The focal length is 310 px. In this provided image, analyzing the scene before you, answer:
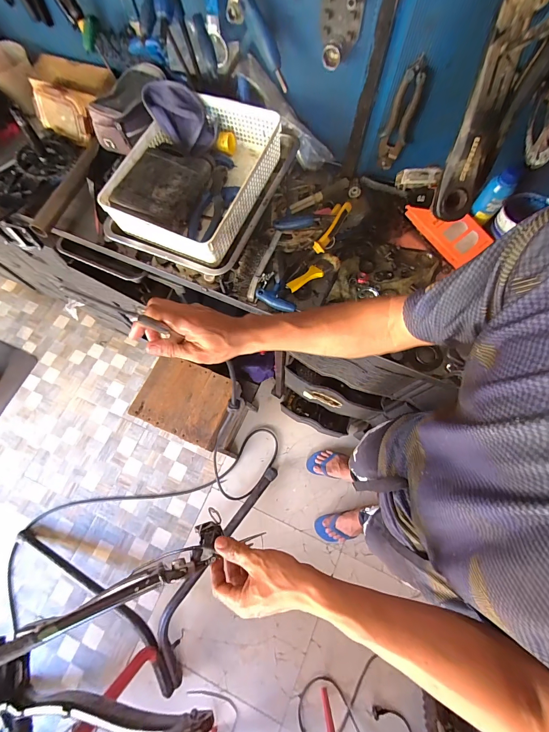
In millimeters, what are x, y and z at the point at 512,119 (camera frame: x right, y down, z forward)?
(259, -269, 334)

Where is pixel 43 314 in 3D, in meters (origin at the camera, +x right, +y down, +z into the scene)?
(-1.222, -0.270, 1.619)

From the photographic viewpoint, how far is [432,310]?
35.3 centimetres

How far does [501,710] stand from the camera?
0.884 ft

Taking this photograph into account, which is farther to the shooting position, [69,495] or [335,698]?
[69,495]

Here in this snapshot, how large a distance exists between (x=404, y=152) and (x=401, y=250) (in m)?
0.20

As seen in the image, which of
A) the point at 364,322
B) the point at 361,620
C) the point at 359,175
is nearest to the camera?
the point at 361,620

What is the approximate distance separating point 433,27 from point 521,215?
0.38m

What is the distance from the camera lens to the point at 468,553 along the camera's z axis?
0.32 m

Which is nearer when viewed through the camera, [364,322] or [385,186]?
[364,322]

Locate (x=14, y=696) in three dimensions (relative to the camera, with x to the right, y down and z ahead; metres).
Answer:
(-0.399, 0.508, 0.471)

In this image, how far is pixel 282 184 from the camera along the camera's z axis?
2.277ft

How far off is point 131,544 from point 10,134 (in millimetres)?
1412

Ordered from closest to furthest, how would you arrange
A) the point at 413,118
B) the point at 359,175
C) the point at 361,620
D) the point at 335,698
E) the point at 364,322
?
1. the point at 361,620
2. the point at 364,322
3. the point at 413,118
4. the point at 359,175
5. the point at 335,698

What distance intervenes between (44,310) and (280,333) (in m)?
1.77

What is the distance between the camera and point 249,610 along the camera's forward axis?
0.36 meters

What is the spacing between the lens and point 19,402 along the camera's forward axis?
1.45 m

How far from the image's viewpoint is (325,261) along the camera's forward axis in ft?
2.14

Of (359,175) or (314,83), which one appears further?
(359,175)

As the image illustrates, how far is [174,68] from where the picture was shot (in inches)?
25.13

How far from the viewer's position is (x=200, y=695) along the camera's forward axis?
3.586ft

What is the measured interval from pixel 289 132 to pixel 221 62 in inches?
7.27

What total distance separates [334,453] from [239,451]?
41.5cm
